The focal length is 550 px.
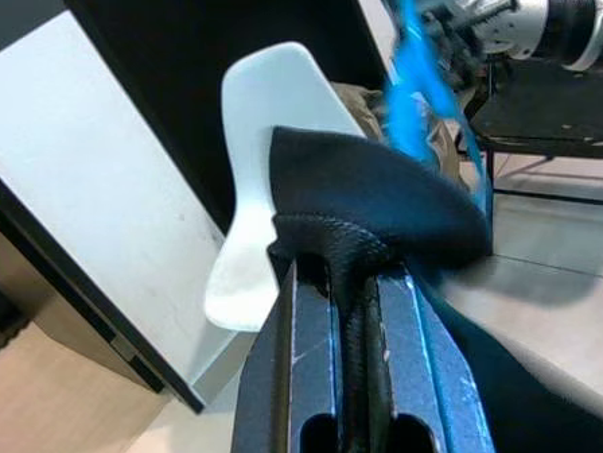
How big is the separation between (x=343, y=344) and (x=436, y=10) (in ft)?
1.132

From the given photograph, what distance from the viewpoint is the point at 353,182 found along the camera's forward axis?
0.098 m

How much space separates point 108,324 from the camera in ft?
4.048

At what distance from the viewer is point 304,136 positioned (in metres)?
0.109

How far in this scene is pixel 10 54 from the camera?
3.374 feet

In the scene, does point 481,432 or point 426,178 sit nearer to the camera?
point 481,432

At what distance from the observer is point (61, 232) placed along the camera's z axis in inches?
44.66

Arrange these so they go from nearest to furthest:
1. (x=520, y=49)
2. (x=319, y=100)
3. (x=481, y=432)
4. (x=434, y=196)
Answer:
(x=481, y=432) < (x=434, y=196) < (x=520, y=49) < (x=319, y=100)

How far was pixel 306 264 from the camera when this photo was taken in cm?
9.1

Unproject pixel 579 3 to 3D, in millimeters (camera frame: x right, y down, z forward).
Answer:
(216, -173, 417)

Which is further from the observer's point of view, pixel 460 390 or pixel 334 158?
pixel 334 158

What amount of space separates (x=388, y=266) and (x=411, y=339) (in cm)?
1.5

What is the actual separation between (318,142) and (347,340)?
0.133 feet

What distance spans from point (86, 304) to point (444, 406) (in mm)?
1269

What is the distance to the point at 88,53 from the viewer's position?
3.678ft

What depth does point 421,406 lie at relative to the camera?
0.070 metres

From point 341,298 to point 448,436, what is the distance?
1.02 inches

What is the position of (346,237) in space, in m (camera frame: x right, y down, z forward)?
(0.007, 0.002, 0.092)

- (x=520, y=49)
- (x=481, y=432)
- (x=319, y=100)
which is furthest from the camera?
(x=319, y=100)

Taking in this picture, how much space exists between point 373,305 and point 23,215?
115.1cm

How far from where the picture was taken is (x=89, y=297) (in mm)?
1188

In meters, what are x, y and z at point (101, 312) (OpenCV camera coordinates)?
(-0.437, 0.185, 1.210)
